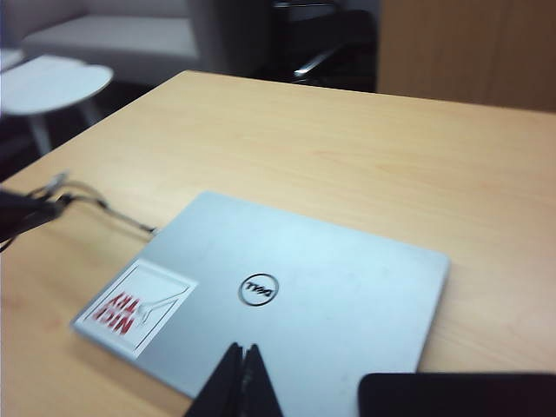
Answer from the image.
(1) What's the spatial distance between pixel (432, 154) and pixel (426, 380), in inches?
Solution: ~14.1 inches
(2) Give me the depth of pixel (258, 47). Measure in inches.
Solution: ~91.0 inches
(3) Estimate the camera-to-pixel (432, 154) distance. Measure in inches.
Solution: ~22.6 inches
